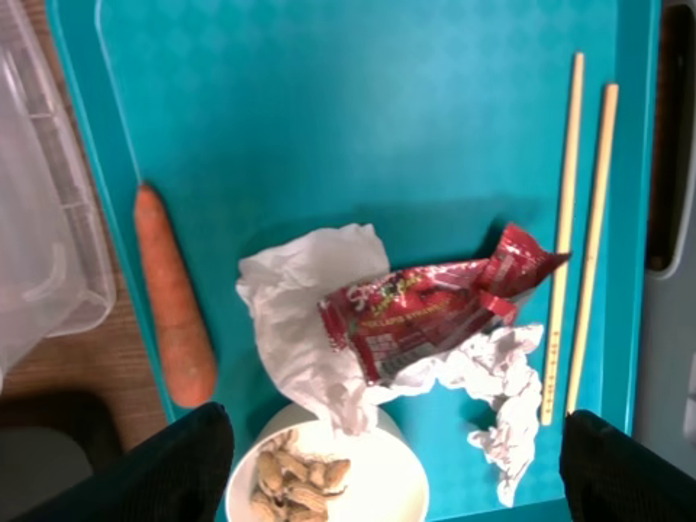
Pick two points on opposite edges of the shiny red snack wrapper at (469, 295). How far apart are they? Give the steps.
Real size ≈ 13.5 cm
Edges: (332, 347), (565, 259)
Apparent size = sqrt((565 - 332)^2 + (347 - 259)^2) = 249 px
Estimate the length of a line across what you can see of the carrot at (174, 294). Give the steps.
Real size ≈ 2.2 cm
Edges: (151, 300), (191, 290)
Apparent size = sqrt((191 - 151)^2 + (300 - 290)^2) = 41 px
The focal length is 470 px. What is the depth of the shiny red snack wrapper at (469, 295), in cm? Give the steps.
Distance from the camera = focal length * real size / apparent size = 470 * 13.5 / 249 = 25.5 cm
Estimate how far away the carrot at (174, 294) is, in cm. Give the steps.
Distance from the camera = focal length * real size / apparent size = 470 * 2.2 / 41 = 25.2 cm
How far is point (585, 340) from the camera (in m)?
0.311
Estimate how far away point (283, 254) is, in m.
0.264
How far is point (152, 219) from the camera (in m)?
0.249
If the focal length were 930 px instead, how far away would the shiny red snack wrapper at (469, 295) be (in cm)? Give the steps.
Distance from the camera = focal length * real size / apparent size = 930 * 13.5 / 249 = 50.4 cm
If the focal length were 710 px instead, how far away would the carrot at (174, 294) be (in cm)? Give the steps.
Distance from the camera = focal length * real size / apparent size = 710 * 2.2 / 41 = 38.1 cm
